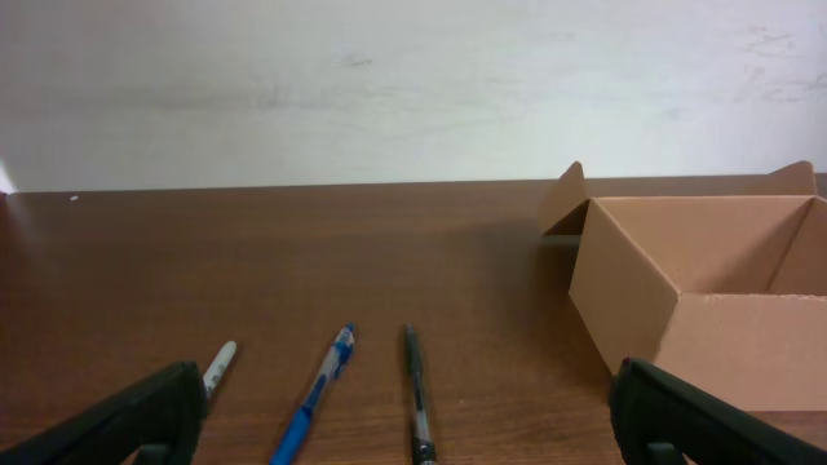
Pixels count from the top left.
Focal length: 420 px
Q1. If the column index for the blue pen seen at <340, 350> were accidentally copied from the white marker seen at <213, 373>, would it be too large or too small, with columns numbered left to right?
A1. too small

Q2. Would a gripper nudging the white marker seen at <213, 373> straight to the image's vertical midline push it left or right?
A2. right

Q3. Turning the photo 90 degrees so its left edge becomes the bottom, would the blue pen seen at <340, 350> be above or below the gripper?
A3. below

